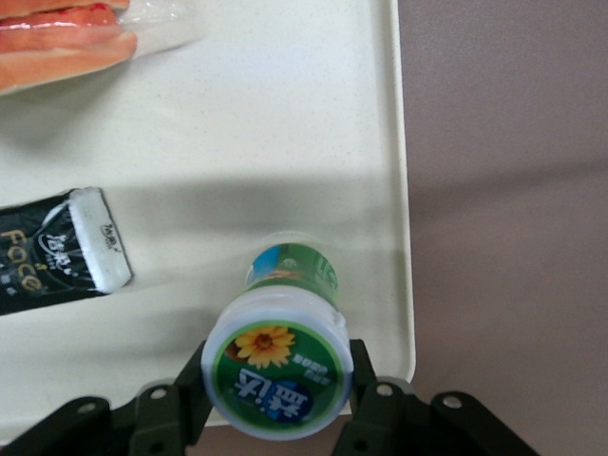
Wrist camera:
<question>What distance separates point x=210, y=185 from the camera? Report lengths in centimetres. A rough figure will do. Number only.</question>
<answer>19</answer>
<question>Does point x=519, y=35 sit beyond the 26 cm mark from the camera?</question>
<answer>No</answer>
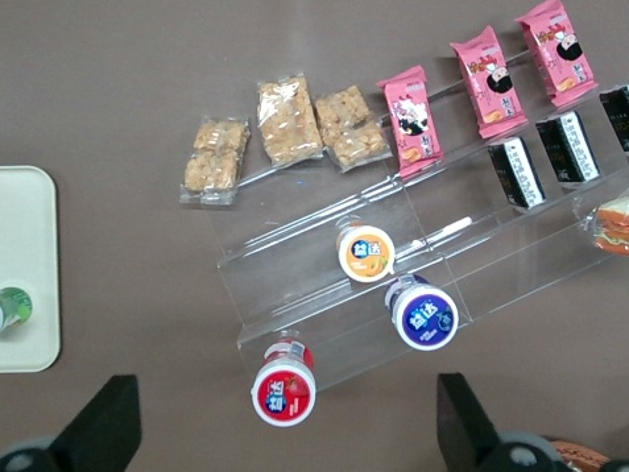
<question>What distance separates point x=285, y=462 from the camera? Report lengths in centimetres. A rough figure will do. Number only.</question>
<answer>69</answer>
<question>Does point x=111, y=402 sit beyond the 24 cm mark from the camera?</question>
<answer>No</answer>
